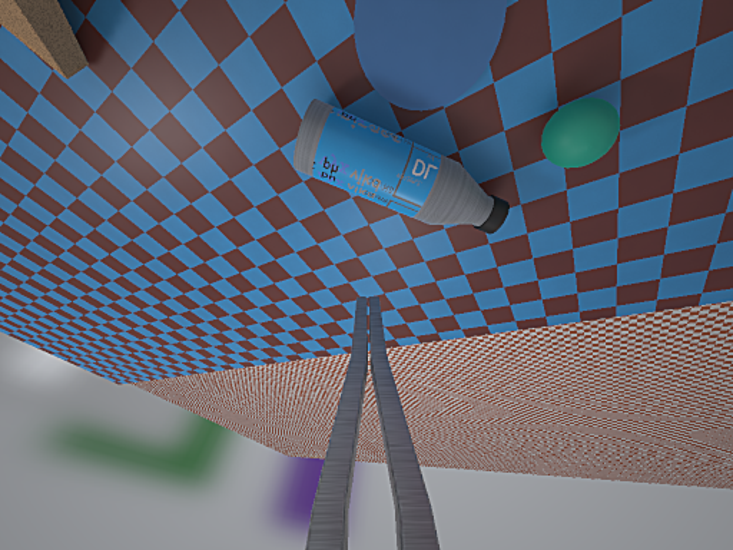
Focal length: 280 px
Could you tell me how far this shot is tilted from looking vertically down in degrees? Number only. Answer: 47
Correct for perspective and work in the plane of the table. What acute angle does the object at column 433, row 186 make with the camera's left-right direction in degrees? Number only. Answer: 19
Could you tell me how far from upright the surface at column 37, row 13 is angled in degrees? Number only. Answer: 0
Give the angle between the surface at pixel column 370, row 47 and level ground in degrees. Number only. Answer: 0
